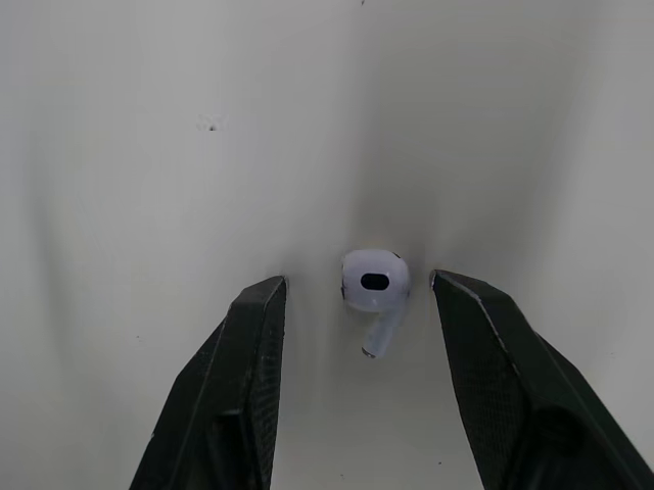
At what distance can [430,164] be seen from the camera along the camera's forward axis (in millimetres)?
93

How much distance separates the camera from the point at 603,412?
61mm

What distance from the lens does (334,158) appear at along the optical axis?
9.3 centimetres

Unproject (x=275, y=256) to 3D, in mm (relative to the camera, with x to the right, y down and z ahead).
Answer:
(-14, 2, 102)

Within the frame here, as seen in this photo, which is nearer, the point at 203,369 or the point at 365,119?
the point at 203,369

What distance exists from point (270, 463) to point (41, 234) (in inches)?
3.35

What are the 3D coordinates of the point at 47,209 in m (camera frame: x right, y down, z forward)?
(-0.074, -0.010, 0.102)

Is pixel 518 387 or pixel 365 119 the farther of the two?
pixel 365 119

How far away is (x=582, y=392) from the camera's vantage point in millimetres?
62

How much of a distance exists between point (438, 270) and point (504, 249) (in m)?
0.017

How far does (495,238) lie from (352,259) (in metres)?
0.036

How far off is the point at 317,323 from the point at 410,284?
0.088ft

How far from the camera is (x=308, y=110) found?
0.295 feet

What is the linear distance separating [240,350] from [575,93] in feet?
0.290

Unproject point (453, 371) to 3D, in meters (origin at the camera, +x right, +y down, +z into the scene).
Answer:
(0.028, 0.028, 0.088)

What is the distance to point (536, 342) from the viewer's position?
2.61 inches

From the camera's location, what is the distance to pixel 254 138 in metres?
0.093

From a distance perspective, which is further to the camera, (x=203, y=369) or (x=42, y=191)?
(x=42, y=191)

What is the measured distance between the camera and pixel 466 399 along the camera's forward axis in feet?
0.266

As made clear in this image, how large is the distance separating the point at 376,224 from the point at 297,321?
1.32 inches

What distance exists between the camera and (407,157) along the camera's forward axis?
0.092 m
